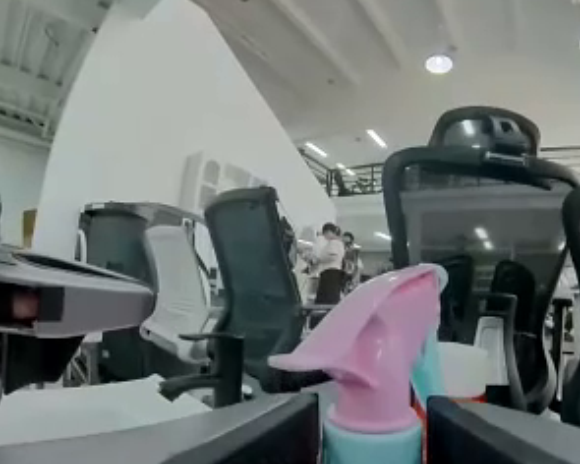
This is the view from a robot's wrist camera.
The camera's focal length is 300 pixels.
what depth is the surface at 439,164 at
(in inches)
around 23.0 inches
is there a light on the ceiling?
yes, there are a few
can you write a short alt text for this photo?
a robot gripper's view of a spray-bottle-like object in an office with mesh chairs and people in the background.
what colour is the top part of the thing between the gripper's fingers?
it's pink.
Going by depth from the camera, is the surface at 272,24 the nearer one relative to the surface at 455,288? (yes/no)
no
Looking at this photo, what's the depth of the spot at pixel 372,459 (inches)?
around 2.5 inches
